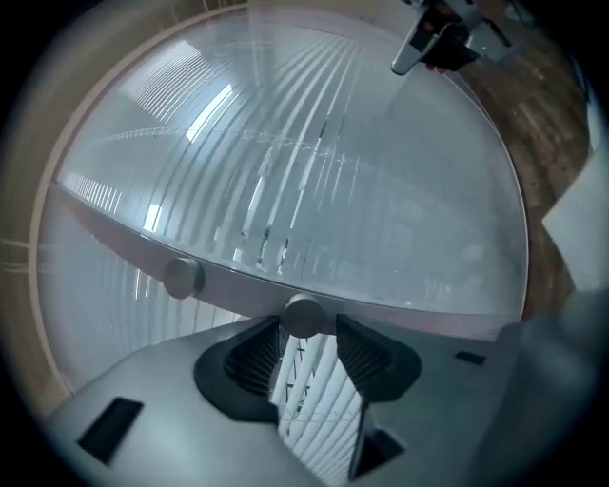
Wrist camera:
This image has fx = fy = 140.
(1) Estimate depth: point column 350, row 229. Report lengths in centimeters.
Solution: Approximately 15.3 cm.
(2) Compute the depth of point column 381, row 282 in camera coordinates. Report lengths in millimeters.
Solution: It's about 152 mm away.
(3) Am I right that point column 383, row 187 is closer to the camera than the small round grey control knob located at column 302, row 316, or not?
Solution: No
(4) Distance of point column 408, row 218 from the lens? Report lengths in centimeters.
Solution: Its depth is about 16.8 cm.
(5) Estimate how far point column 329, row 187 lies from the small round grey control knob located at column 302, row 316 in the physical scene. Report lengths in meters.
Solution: Just about 0.133 m.
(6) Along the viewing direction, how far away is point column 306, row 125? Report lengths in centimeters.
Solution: It's roughly 16.4 cm from the lens.
